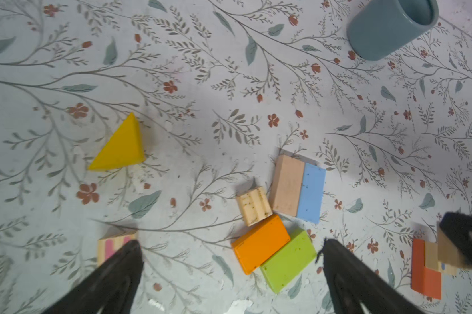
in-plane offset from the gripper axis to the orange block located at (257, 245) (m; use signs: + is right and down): 0.02, 0.09
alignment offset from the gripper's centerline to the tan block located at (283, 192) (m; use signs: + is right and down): 0.06, 0.06
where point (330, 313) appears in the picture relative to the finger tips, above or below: below
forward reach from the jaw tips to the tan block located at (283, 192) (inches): 4
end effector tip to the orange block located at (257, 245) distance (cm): 11
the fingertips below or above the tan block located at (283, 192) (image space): below
